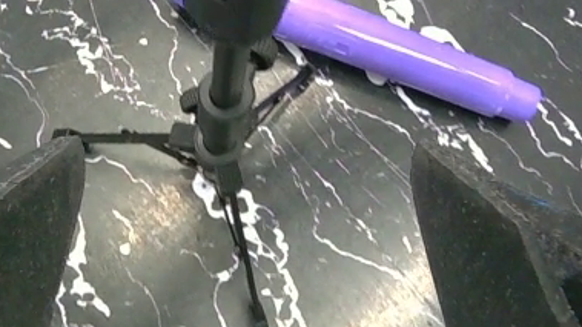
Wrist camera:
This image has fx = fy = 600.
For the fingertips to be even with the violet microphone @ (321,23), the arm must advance seventeen centimetres.
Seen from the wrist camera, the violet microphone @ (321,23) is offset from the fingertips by four centimetres to the right.
